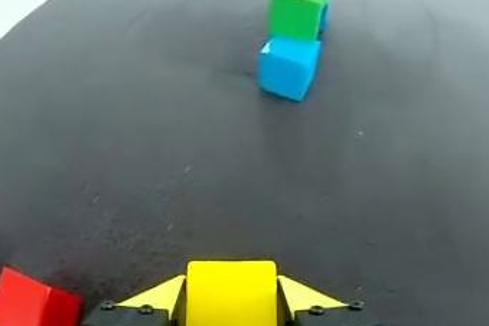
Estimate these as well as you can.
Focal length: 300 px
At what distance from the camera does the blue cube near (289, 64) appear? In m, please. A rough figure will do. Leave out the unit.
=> 0.17
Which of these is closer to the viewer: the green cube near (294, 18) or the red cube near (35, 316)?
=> red cube
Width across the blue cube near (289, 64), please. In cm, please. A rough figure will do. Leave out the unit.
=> 3
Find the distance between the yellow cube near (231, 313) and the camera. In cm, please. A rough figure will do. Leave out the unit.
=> 9
